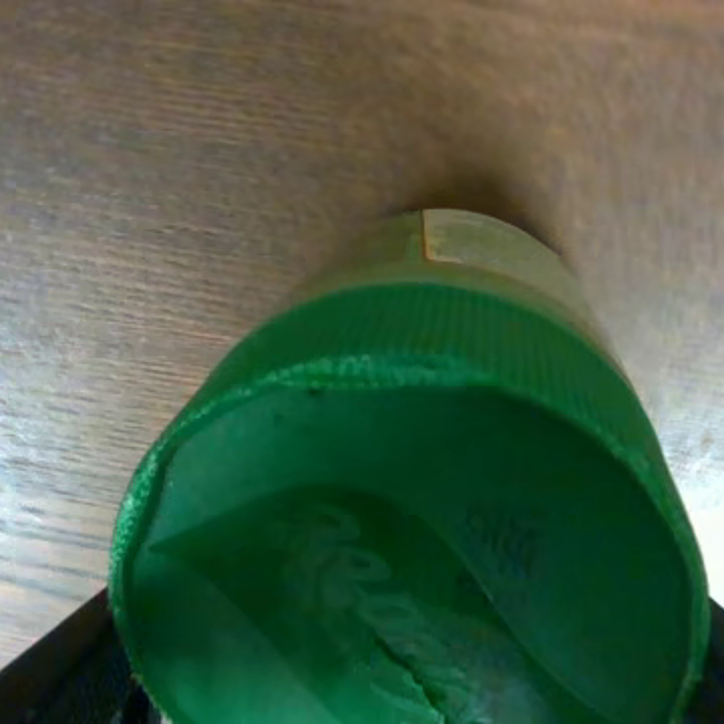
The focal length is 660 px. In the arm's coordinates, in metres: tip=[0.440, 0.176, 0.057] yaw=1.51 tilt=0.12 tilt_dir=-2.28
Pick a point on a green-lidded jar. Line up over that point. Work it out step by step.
Green-lidded jar: pixel (409, 560)
Where the gripper would land: (395, 599)
Error right in the picture ≈ 0.003 m
Error up in the picture ≈ 0.019 m
Picture right, in the arm's axes = (cos(yaw), sin(yaw)) = (cos(1.51), sin(1.51)) = (0.061, 0.998)
Picture up, in the arm's axes = (-sin(yaw), cos(yaw)) = (-0.998, 0.061)
Move = error right × picture right + error up × picture up = 0.003 × (0.061, 0.998) + 0.019 × (-0.998, 0.061) = (-0.019, 0.004) m
Target = tip + move = (0.440, 0.176) + (-0.019, 0.004) = (0.421, 0.180) m
Length of the move = √((-0.019)² + 0.004²) = 0.019 m
Lined up before the move (within 0.02 m)? 0.019 < 0.02, so yes
